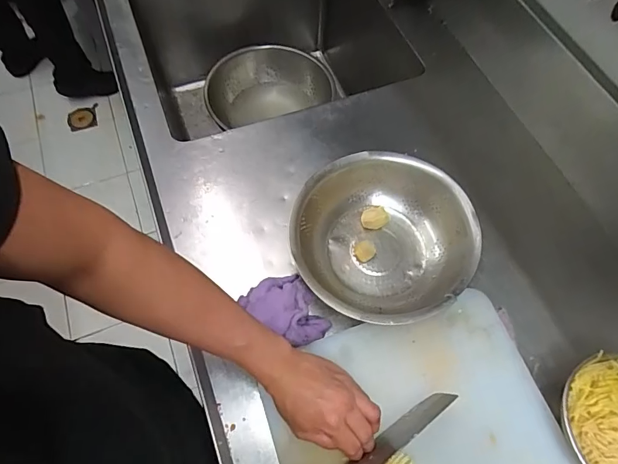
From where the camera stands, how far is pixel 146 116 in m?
0.759

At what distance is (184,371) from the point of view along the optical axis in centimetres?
65.6

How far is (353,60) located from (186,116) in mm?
592

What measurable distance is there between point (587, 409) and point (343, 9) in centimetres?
107.3

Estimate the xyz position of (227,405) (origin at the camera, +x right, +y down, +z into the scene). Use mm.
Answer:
(-106, 225, 537)

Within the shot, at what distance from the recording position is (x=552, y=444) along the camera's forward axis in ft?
1.678

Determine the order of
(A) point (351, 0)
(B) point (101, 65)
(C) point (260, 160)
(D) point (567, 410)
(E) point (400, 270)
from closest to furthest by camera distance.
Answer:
1. (D) point (567, 410)
2. (E) point (400, 270)
3. (C) point (260, 160)
4. (A) point (351, 0)
5. (B) point (101, 65)

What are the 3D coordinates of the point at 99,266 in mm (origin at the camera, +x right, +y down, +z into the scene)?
(-181, 30, 358)

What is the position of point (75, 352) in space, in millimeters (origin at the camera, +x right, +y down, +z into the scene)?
(-190, 98, 339)

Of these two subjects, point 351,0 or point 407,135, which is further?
point 351,0

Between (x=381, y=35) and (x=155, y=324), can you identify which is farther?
(x=381, y=35)

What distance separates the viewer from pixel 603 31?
1.997 feet

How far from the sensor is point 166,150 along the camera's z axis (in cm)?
71.5

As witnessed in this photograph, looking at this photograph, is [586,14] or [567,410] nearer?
[567,410]

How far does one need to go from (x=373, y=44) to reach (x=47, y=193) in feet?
4.044

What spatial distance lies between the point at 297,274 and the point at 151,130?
38.4 cm

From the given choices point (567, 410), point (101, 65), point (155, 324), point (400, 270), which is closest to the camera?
point (155, 324)

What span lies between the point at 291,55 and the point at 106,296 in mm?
952

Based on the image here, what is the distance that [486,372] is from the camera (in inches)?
21.69

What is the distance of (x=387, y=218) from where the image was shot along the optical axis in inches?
24.91

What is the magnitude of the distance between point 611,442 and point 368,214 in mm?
408

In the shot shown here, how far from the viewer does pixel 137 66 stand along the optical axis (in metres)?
0.814

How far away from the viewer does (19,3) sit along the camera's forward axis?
63.21 inches
